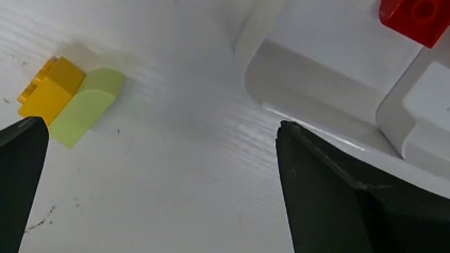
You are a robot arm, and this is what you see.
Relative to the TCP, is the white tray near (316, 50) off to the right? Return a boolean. True
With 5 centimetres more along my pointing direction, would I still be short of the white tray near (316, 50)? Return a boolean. True
